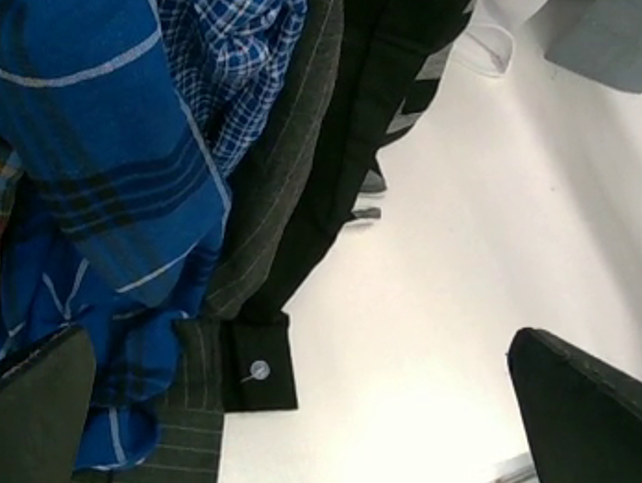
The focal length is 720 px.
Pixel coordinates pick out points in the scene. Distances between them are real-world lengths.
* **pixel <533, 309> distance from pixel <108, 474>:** 33.4 cm
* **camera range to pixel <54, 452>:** 12.6 cm
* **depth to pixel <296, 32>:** 22.4 cm
